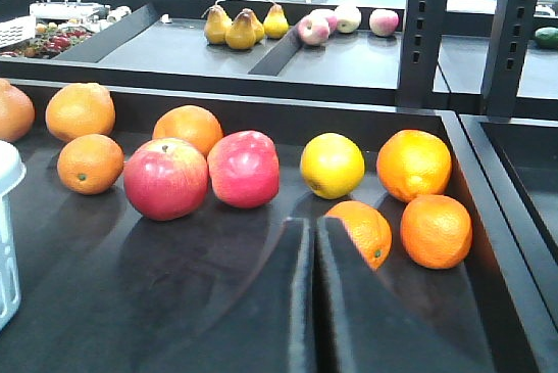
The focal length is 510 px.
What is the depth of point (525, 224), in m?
0.508
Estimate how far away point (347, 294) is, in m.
0.083
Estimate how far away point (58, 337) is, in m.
0.429
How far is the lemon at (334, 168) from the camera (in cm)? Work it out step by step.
Actual size ≈ 8.2 cm
Endpoints: (308, 142), (354, 188)
Size in pixels = √((354 − 308)² + (188 − 142)²) = 65 px
Distance = focal length × actual size ÷ size in pixels = 510 × 8.2 ÷ 65 = 64.3 cm
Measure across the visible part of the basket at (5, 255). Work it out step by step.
Actual size ≈ 15.2 cm
Endpoints: (5, 142), (5, 323)
Size in pixels = 323 − 142 = 181 px
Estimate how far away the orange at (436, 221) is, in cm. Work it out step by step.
Actual size ≈ 7.3 cm
Endpoints: (436, 195), (436, 268)
Size in pixels = 268 − 195 = 73 px
Distance = focal length × actual size ÷ size in pixels = 510 × 7.3 ÷ 73 = 51.0 cm
